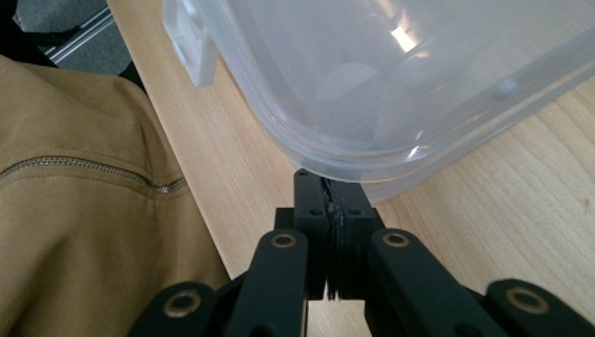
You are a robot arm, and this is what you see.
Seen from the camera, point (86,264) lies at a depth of 195 millimetres.
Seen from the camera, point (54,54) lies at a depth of 1215 millimetres.
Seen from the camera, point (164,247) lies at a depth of 254 millimetres.
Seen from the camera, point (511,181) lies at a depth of 190 millimetres.
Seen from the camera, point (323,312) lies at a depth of 200 millimetres.
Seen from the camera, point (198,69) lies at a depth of 191 millimetres.
